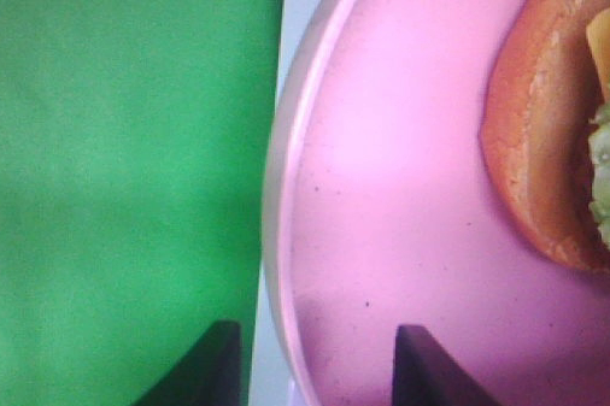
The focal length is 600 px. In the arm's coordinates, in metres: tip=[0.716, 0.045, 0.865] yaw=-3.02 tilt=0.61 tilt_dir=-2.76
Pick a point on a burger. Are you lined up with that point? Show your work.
Burger: pixel (596, 147)
Where the gripper would land, going straight down: (142, 242)
Error right in the image ≈ 0.082 m
Error up in the image ≈ 0.039 m
Image right, in the arm's axes = (cos(yaw), sin(yaw)) = (cos(-3.02), sin(-3.02)) = (-0.993, -0.121)
Image up, in the arm's axes = (-sin(yaw), cos(yaw)) = (0.121, -0.993)
Move = error right × image right + error up × image up = 0.082 × (-0.993, -0.121) + 0.039 × (0.121, -0.993) = (-0.077, -0.049) m
Target = tip + move = (0.716, 0.045) + (-0.077, -0.049) = (0.639, -0.004) m
Distance to move = √((-0.077)² + (-0.049)²) = 0.091 m
Lined up (within 0.02 m)? 0.091 ≥ 0.02, so no
